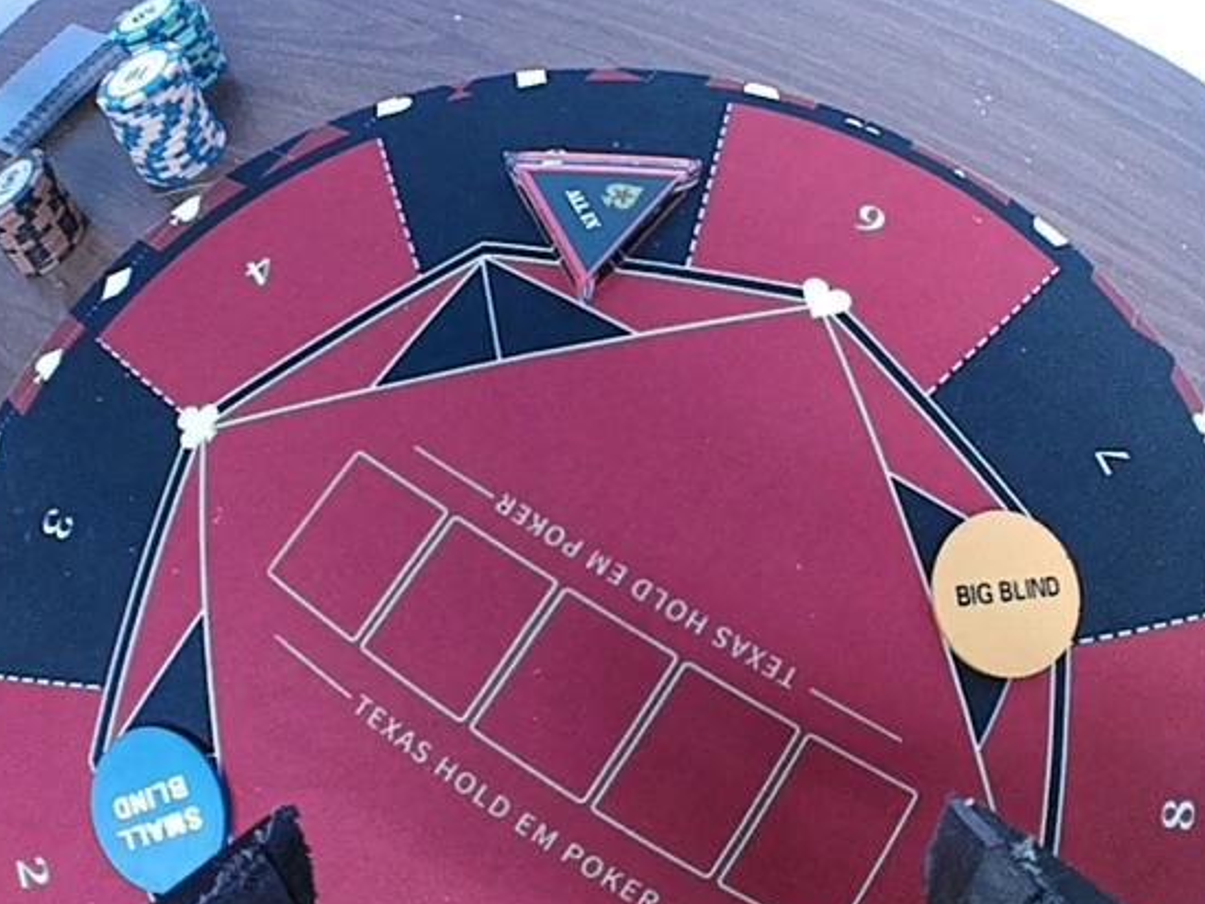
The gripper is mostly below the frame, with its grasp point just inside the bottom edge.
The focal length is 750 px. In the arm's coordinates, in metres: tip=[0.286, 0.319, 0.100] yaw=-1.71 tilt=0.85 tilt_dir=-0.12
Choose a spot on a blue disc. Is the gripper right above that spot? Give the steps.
Blue disc: at (156, 791)
Going straight down, the gripper lands at: (634, 832)
Error right in the picture ≈ -0.133 m
Error up in the picture ≈ 0.001 m
Picture right, in the arm's axes = (cos(yaw), sin(yaw)) = (cos(-1.71), sin(-1.71)) = (-0.139, -0.990)
Picture up, in the arm's axes = (-sin(yaw), cos(yaw)) = (0.990, -0.139)
Move = error right × picture right + error up × picture up = -0.133 × (-0.139, -0.990) + 0.001 × (0.990, -0.139) = (0.019, 0.132) m
Goal = tip + move = (0.286, 0.319) + (0.019, 0.132) = (0.305, 0.451) m
Distance to move = √(0.019² + 0.132²) = 0.133 m
Lined up (within 0.02 m)? 0.133 ≥ 0.02, so no
